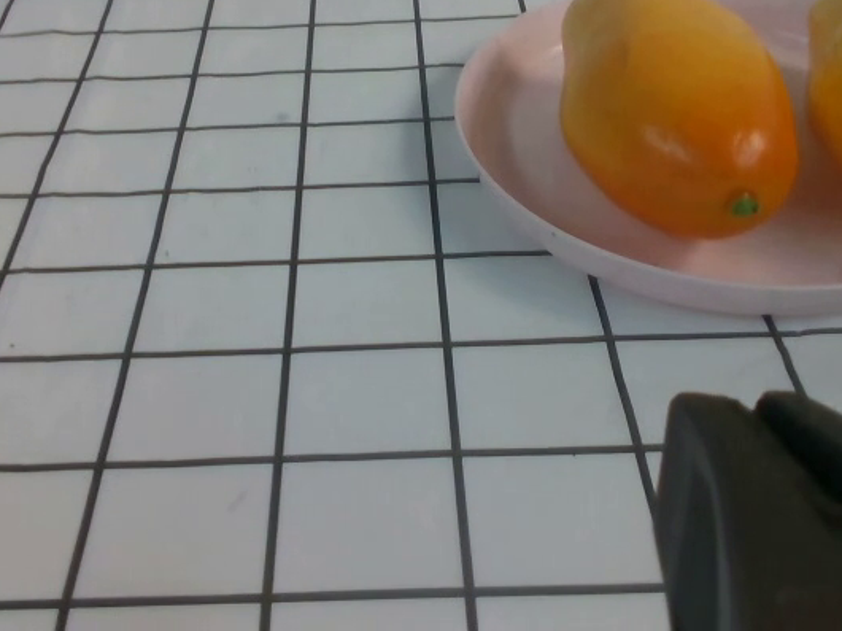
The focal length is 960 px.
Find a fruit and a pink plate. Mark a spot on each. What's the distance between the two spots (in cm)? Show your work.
Fruit: pixel (674, 99), depth ≈ 28.4 cm
Pink plate: pixel (815, 258), depth ≈ 31.0 cm
Difference across the image ≈ 7.0 cm
Depth difference = 31.0 - 28.4 = 2.6 cm
Total distance = √(difference across the image² + depth difference²) = √(7.0² + 2.6²) = 7.5 cm
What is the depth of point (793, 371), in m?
0.279
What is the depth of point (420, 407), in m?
0.275
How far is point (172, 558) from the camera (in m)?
0.244
